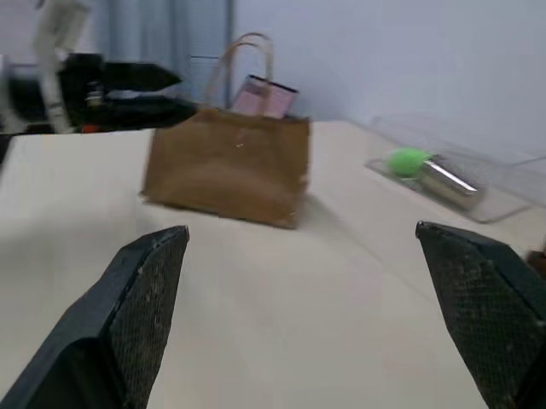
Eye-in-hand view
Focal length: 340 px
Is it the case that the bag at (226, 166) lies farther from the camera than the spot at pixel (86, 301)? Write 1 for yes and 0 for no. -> 1
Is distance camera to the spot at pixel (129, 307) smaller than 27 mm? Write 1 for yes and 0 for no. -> 0
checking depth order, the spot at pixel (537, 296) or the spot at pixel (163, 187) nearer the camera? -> spot at pixel (537, 296)
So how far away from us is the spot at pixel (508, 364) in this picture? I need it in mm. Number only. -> 64
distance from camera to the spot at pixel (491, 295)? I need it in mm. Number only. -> 68
